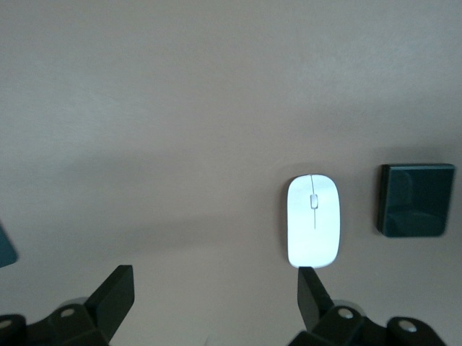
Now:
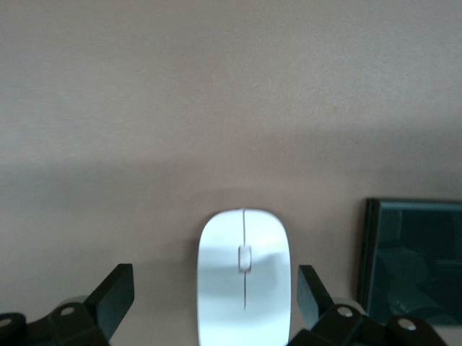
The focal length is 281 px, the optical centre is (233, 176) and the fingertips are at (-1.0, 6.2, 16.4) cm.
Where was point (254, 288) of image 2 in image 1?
[320, 218]
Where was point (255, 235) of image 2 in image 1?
[319, 188]
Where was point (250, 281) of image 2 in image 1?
[317, 213]
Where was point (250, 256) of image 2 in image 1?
[317, 200]
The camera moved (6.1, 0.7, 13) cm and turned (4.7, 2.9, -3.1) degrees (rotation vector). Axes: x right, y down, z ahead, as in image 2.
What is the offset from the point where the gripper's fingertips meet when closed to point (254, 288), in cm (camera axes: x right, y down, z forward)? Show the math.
In image 1: (320, 218)
Lens distortion: small
Corrected for the turn = (320, 218) rotated by (-4.7, -2.9, 3.1) degrees = (303, 245)
Shift in x = 303 - 254 = 49 px
Pixels from centre = 303 - 233 = 70 px
Depth = (focal length * move right - pixels from centre * move ahead) / shift = (281 * 6.1 - 70 * 13) / 49 = (1714.1 - 910) / 49 = 804.1 / 49 = 16.4 cm
Right of the camera = (x - centre x) * depth / focal length = (254 - 233) * 16.4 / 281 = 1.2 cm
Down from the camera = (y - centre y) * depth / focal length = (288 - 176) * 16.4 / 281 = 6.5 cm
From the fingertips = (right, down, depth) - fingertips = (1.2, 6.5, 16.4) - (-1.0, 6.2, 16.4) = (2.2, 0.3, 0.0) cm
Between the fingers? maybe
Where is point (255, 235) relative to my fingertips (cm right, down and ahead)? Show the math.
In image 1: (319, 188)
Lens distortion: small
Corrected for the turn = (319, 188) rotated by (-4.7, -2.9, 3.1) degrees = (303, 215)
Shift in x = 303 - 255 = 48 px
Pixels from centre = 303 - 233 = 70 px
Depth = (focal length * move right - pixels from centre * move ahead) / shift = (281 * 6.1 - 70 * 13) / 48 = (1714.1 - 910) / 48 = 804.1 / 48 = 16.8 cm
Right of the camera = (x - centre x) * depth / focal length = (255 - 233) * 16.8 / 281 = 1.3 cm
Down from the camera = (y - centre y) * depth / focal length = (235 - 176) * 16.8 / 281 = 3.5 cm
From the fingertips = (right, down, depth) - fingertips = (1.3, 3.5, 16.8) - (-1.0, 6.2, 16.4) = (2.3, -2.7, 0.4) cm
Between the fingers? no
